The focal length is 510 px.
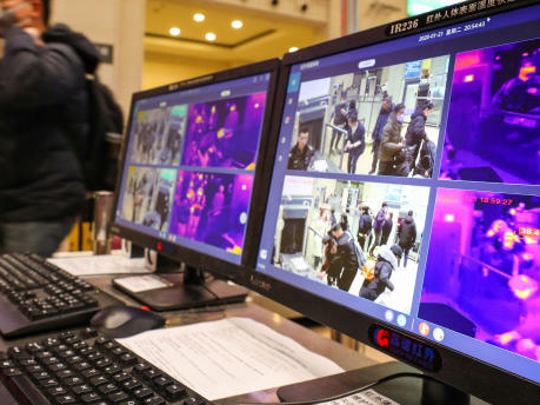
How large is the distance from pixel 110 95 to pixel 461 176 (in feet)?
5.46

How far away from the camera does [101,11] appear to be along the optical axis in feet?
15.0

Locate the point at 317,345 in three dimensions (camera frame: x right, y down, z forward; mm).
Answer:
(70, 227, 866)

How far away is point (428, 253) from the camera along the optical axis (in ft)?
1.88

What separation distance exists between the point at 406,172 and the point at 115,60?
4675 mm

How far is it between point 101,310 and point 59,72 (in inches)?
41.1

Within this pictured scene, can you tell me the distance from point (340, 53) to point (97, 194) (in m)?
1.08

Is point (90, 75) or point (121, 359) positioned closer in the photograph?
point (121, 359)

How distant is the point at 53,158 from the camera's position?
1704 millimetres

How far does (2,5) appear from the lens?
173 centimetres

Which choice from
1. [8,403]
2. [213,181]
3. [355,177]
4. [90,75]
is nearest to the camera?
[8,403]

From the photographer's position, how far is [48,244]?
5.70 ft

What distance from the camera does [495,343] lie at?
1.65 feet

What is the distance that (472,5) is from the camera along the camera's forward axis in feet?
1.81

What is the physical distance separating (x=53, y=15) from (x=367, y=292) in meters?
4.64

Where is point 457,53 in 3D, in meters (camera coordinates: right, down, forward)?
(0.20, -0.16, 0.57)

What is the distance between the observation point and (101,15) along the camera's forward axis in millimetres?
4568

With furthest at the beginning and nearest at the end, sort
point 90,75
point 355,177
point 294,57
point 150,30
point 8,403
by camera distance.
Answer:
point 150,30, point 90,75, point 294,57, point 355,177, point 8,403

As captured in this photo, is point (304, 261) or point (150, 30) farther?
point (150, 30)

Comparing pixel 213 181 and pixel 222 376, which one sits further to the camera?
pixel 213 181

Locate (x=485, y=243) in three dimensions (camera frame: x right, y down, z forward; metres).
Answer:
(0.20, 0.04, 0.52)

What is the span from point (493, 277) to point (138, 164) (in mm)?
926

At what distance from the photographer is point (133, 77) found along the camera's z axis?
16.0 ft
